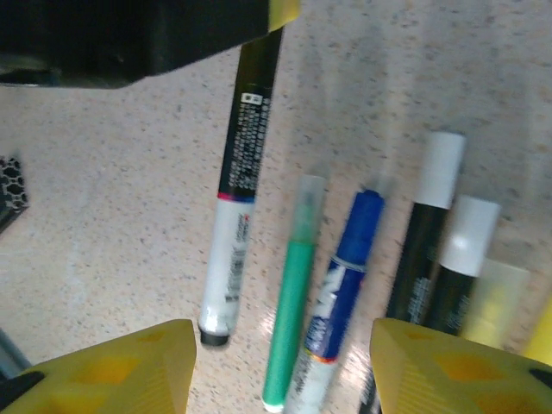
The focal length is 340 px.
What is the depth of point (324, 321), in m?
0.16
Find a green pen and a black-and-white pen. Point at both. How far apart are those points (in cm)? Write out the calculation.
Green pen: pixel (293, 310), depth ~ 18.1 cm
Black-and-white pen: pixel (238, 173), depth ~ 13.0 cm
Offset across the image ~ 7.2 cm
Depth offset = 18.1 - 13.0 = 5.1 cm
Total distance = sqrt(offset across the image**2 + depth offset**2) = sqrt(7.2**2 + 5.1**2) = 8.8 cm
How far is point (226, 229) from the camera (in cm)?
13.3
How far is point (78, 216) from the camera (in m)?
0.31
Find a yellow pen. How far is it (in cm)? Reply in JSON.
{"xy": [495, 298], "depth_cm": 13.3}
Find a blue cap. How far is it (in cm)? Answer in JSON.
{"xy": [363, 216], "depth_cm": 15.7}
